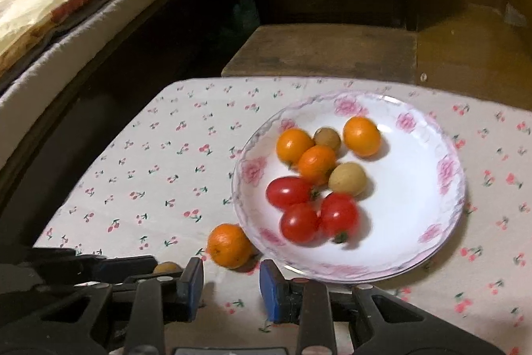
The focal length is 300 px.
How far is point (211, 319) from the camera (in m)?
0.211
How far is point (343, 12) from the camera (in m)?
0.772
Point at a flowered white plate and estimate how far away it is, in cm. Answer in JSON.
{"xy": [412, 203], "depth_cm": 19.8}
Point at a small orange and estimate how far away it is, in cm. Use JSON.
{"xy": [316, 165], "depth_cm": 22.2}
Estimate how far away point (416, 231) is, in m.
0.180
